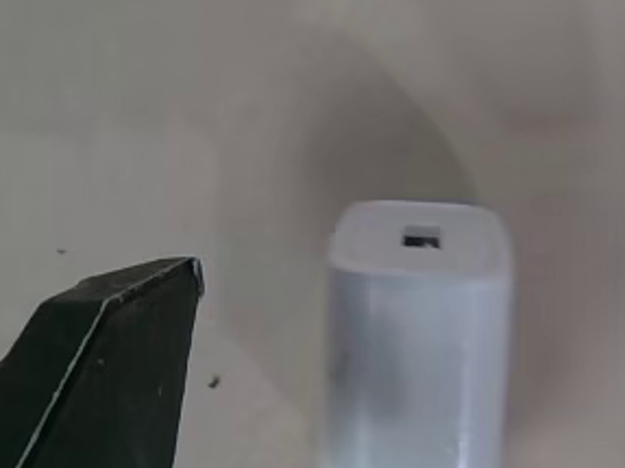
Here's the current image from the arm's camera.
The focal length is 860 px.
depth from camera for the charger located at <417, 427>
Use centimetres. 10.3
Say the depth of point <414, 360>. Use centimetres. 10.2
the depth at point <456, 375>? Use centimetres. 10.2
